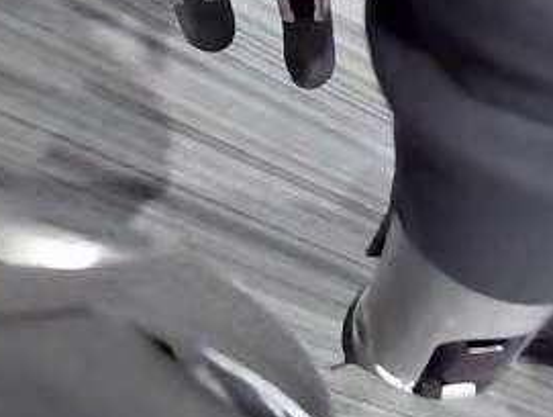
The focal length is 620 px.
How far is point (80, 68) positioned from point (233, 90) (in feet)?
0.442

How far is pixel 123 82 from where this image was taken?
1.923 ft

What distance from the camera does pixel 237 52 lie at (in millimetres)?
612

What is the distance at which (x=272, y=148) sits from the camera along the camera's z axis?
621 mm

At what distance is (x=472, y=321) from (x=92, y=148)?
0.526 m

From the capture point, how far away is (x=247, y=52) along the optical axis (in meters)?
0.615

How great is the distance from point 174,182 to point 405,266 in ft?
1.690

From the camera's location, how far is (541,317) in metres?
0.094

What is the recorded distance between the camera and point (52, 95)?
572mm

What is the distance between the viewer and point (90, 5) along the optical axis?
578mm

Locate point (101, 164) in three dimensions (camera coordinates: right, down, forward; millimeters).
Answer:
(-153, -40, 583)

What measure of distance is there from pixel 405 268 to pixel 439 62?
0.138 ft

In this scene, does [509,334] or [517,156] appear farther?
[509,334]

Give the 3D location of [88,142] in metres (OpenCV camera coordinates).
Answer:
(-0.163, -0.060, 0.580)

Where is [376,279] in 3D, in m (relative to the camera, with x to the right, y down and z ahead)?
(0.019, 0.013, 0.114)

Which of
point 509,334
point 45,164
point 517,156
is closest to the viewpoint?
point 517,156

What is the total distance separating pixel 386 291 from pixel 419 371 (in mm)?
20

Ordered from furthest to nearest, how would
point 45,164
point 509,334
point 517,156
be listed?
point 45,164 > point 509,334 > point 517,156

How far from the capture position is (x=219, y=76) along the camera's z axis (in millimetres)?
608

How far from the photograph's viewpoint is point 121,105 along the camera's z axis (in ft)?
1.922

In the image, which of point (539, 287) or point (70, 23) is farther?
point (70, 23)
